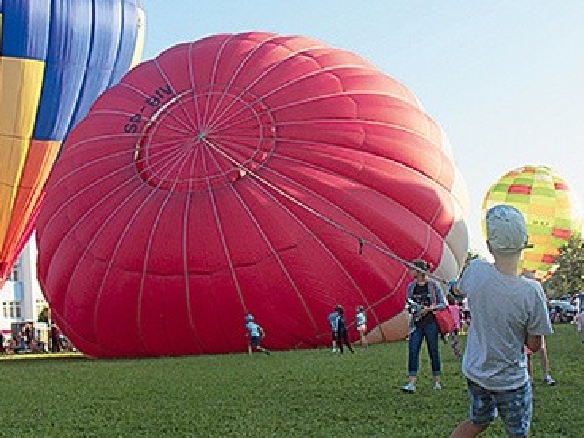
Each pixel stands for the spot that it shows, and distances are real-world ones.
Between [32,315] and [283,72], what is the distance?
43.9m

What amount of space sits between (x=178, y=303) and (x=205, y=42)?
19.1 feet

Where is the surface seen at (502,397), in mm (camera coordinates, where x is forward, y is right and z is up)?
(4692, 959, -815)

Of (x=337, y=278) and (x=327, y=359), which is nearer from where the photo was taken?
(x=327, y=359)

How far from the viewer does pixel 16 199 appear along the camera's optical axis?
23749mm

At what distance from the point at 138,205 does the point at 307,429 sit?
11247 millimetres

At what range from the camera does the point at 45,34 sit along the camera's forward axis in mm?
22855

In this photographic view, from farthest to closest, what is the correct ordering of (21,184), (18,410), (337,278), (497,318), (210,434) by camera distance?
(21,184) > (337,278) > (18,410) > (210,434) > (497,318)

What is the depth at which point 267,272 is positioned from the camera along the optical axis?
56.8 feet

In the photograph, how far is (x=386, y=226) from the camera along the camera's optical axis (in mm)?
17620

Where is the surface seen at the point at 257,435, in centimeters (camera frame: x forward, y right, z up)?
(689, -23, -146)

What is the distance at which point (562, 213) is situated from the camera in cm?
4075

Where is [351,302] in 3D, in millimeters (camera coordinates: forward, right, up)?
(17615, 1023, -1433)

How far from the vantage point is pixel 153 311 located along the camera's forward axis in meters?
17.7

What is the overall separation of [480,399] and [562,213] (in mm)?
37306

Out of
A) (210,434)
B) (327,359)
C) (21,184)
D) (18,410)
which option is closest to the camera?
(210,434)

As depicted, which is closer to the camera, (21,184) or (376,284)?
(376,284)

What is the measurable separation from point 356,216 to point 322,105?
2.32 m

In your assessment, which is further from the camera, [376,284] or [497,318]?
[376,284]

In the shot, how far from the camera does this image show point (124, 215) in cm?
1786

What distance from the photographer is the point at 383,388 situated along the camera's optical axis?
9.81 metres

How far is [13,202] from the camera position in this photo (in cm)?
2373

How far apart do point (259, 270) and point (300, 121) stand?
2926 mm
